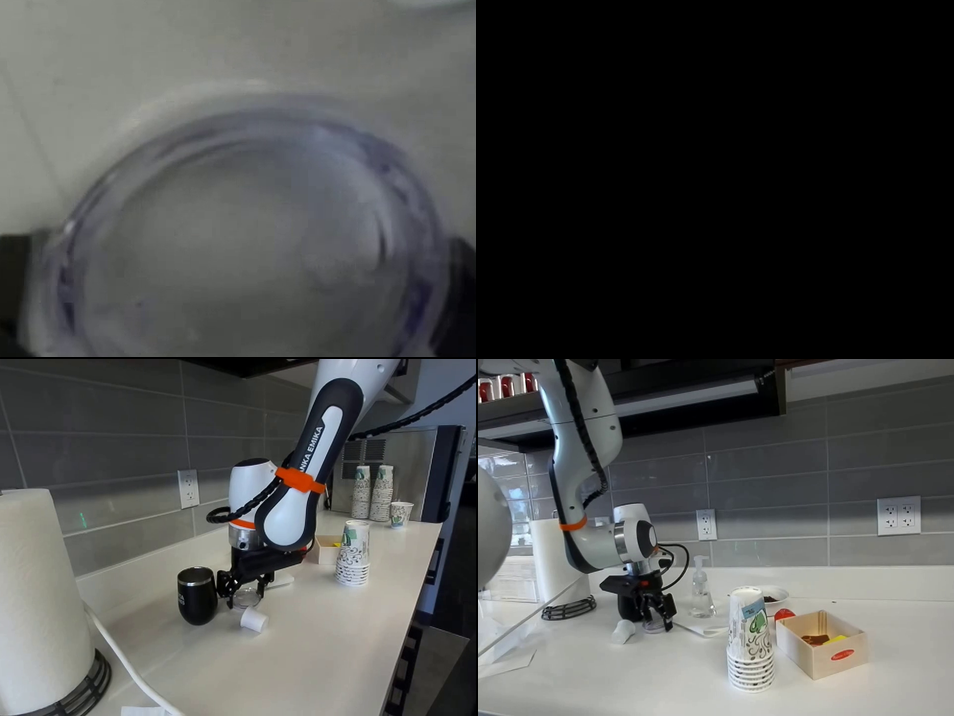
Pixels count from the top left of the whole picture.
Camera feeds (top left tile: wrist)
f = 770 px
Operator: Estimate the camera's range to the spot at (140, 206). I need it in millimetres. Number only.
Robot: 153
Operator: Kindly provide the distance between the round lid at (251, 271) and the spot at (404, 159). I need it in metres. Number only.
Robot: 0.038
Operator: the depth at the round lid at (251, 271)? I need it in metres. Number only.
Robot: 0.164
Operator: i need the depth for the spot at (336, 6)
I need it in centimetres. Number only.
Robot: 14.7
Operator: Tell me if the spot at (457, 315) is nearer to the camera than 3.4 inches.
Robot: no
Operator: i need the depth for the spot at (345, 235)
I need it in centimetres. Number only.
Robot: 16.4
